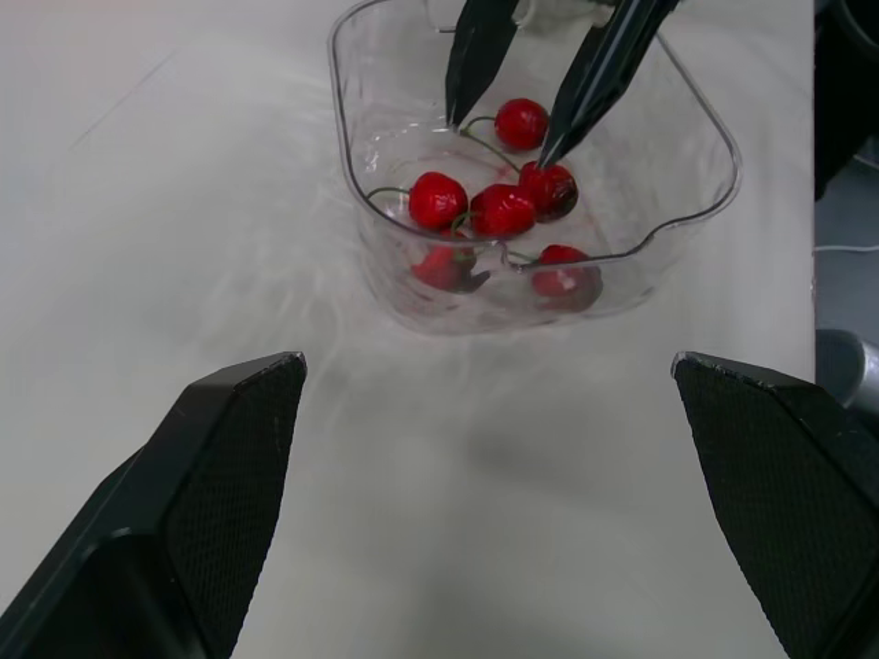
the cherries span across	31 mm
